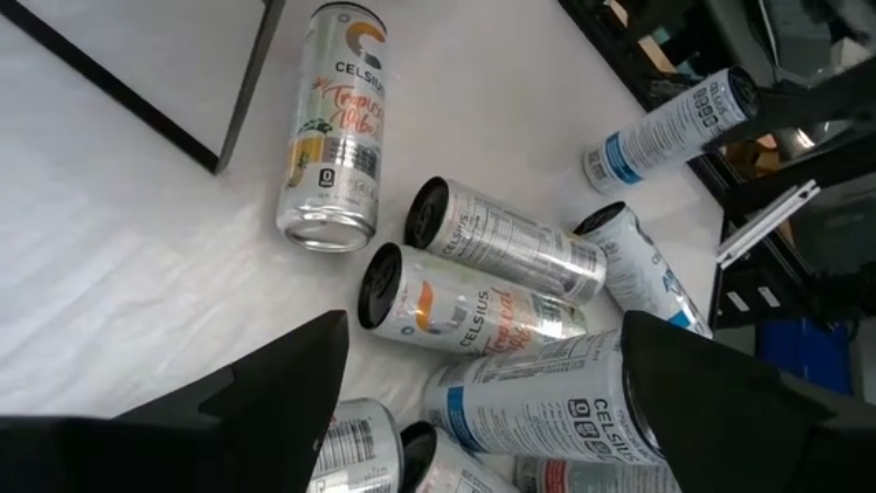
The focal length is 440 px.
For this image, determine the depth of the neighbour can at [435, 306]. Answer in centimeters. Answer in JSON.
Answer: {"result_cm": 26.1}
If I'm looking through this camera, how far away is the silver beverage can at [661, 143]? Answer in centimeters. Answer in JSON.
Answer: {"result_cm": 40.5}
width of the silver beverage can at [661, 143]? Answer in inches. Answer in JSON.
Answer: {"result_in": 2.1}
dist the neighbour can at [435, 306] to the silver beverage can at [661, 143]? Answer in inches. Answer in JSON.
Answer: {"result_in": 11.2}
